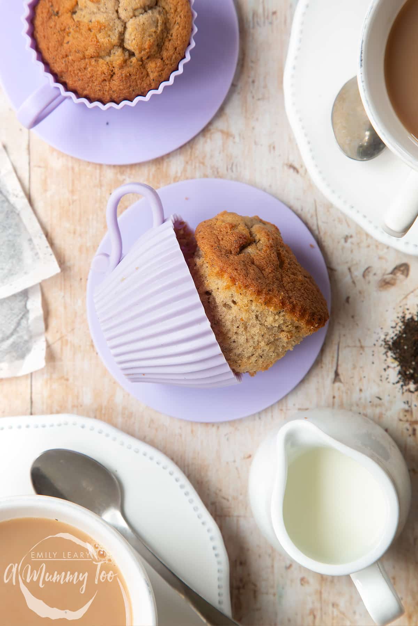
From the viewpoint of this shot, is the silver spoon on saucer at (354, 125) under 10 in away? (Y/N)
N

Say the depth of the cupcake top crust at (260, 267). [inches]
about 12.9 in

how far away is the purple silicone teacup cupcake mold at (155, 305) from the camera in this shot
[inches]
about 12.9 in

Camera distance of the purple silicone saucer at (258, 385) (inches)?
about 14.4 in

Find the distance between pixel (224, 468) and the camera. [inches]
about 14.7 in

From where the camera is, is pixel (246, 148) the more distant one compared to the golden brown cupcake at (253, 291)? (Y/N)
Y

